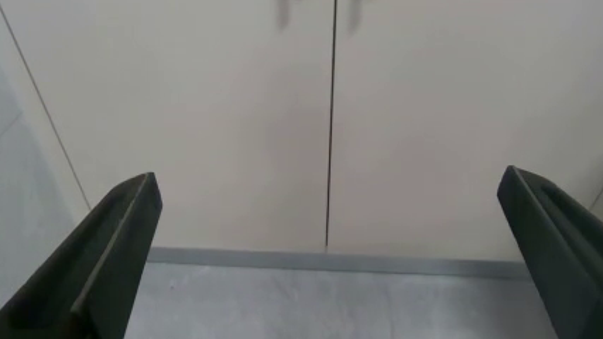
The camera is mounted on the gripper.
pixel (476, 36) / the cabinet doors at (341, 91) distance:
6.6 inches
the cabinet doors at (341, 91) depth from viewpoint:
23.2 inches
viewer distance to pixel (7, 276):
23.8 inches
